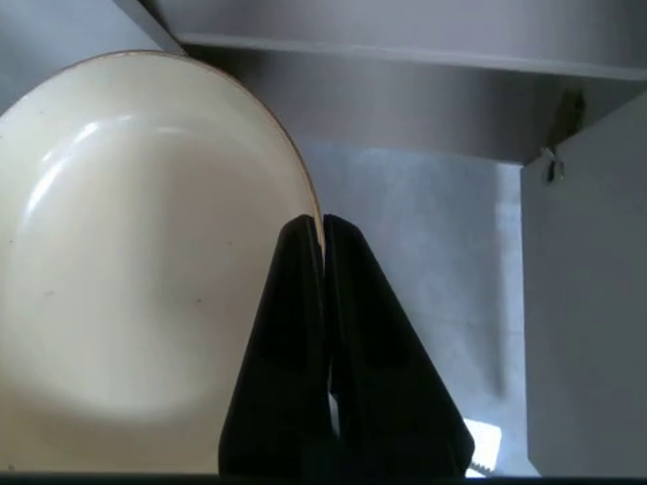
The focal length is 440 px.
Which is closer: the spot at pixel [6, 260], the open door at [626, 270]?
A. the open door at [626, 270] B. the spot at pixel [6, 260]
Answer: B
